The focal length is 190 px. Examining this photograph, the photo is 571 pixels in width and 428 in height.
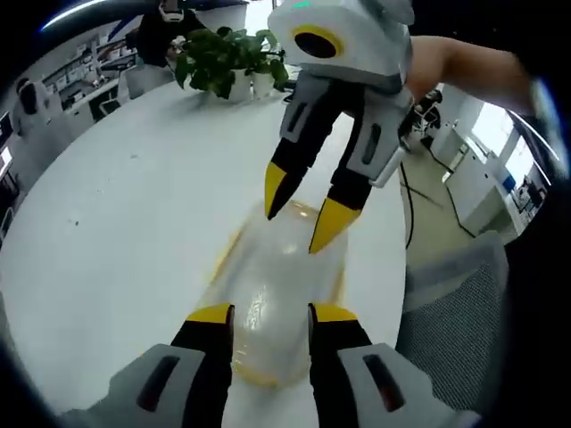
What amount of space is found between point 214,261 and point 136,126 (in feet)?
1.89

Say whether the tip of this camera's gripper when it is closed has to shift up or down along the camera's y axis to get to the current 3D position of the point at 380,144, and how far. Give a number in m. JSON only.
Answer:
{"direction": "up", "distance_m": 0.093}

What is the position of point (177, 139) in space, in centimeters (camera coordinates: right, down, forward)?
(-25.3, -19.0, 39.4)

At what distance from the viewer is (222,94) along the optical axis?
493mm

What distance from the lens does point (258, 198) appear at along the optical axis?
12.05 inches

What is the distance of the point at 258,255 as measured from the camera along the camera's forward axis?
24.6 cm

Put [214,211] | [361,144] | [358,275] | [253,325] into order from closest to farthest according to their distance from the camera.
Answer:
[361,144], [253,325], [358,275], [214,211]

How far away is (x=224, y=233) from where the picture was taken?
0.852ft

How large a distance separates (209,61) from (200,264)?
528mm

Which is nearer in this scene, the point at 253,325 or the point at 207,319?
the point at 207,319

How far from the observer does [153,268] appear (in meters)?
0.21

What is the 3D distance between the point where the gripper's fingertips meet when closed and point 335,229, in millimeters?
57

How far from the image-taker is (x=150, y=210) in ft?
0.86

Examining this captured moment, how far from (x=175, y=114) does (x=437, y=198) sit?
259.4cm

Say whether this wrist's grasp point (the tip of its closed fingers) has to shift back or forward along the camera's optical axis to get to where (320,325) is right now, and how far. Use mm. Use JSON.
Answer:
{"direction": "back", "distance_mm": 42}

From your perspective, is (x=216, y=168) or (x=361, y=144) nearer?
(x=361, y=144)

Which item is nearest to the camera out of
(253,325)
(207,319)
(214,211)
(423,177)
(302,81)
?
(207,319)

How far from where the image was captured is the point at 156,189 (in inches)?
11.47

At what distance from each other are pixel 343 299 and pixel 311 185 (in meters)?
0.20

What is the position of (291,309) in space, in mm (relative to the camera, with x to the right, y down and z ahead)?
(14, 113, 208)

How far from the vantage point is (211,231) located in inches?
10.17

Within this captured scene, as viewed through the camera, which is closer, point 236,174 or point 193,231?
point 193,231

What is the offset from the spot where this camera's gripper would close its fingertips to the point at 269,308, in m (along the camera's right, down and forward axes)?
(-0.009, 0.059, 0.082)

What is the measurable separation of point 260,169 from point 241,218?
0.384ft

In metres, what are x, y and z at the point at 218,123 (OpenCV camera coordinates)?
(-0.167, -0.251, 0.451)

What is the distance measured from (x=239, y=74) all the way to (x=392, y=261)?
0.63m

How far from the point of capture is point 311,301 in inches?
8.50
